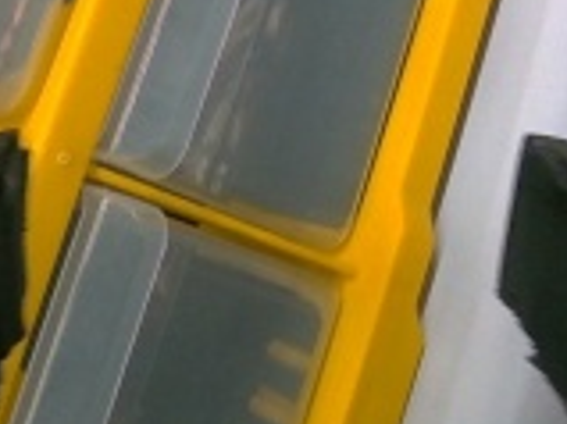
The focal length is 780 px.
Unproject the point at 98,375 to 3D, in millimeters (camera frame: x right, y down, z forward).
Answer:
(-35, 30, 143)

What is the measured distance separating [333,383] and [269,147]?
2.42 inches

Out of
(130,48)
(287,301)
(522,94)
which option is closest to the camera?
(130,48)

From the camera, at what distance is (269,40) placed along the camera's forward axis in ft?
0.57

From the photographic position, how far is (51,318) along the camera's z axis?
14.0 cm

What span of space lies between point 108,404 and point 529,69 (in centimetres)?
14.0

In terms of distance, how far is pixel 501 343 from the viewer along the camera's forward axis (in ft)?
0.65

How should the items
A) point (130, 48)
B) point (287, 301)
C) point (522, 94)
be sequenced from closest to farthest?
point (130, 48), point (287, 301), point (522, 94)

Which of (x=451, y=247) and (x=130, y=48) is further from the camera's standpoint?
(x=451, y=247)

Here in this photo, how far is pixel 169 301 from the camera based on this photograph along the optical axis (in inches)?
6.46

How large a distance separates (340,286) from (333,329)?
0.036ft

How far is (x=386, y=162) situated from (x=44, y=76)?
97 millimetres

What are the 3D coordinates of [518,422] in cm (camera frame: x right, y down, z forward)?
(5.3, 4.8, 18.9)

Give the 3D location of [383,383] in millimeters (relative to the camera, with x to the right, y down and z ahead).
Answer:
(24, 42, 200)

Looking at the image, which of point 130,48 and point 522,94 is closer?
point 130,48

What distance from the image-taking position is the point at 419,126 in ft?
0.67

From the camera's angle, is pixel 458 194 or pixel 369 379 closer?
pixel 369 379

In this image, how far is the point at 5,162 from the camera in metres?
0.09

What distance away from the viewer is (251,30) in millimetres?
170

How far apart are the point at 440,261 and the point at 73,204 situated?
11.0 cm

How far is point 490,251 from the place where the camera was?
0.675 ft

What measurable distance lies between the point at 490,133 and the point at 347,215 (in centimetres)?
4.7

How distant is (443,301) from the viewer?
210 millimetres
